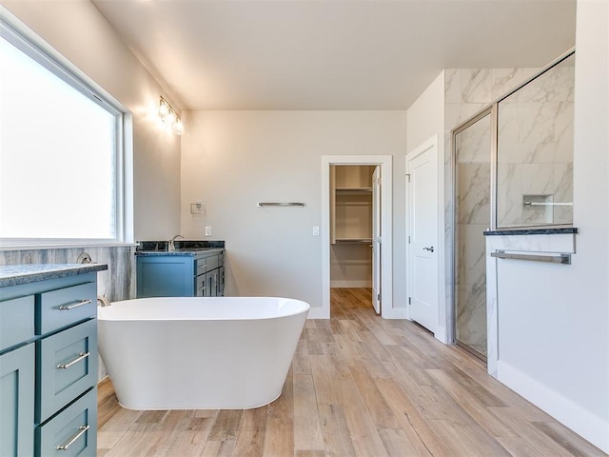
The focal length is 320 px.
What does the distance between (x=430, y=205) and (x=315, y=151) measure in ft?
4.88

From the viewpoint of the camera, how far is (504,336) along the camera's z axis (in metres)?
2.14

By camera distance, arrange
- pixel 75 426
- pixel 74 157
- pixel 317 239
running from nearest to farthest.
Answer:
pixel 75 426
pixel 74 157
pixel 317 239

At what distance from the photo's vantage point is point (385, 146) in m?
3.91

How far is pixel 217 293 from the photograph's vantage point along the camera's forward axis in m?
3.41

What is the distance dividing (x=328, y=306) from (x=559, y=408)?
242 cm

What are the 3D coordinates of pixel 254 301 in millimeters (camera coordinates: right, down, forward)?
(-382, 556, 2430)

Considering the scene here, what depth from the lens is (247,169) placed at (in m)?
3.85

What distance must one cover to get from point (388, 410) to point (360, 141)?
2.98 metres

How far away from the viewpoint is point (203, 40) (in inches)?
96.7

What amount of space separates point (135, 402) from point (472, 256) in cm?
289

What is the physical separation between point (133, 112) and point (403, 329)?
3265mm

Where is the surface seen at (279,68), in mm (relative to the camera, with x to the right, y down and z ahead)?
(-229, -1453, 2883)

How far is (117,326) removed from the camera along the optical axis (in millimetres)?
1677

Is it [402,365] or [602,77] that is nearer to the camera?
[602,77]

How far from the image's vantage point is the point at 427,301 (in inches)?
131

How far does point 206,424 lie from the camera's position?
1.66 metres

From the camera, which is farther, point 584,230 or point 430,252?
point 430,252

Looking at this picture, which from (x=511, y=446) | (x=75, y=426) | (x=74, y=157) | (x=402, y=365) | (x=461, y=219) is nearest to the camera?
(x=75, y=426)

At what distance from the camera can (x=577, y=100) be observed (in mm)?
1630

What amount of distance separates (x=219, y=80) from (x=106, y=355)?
2.53m

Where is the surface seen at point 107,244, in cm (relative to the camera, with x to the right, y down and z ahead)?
(-138, 11, 223)

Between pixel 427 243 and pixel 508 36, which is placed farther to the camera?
pixel 427 243
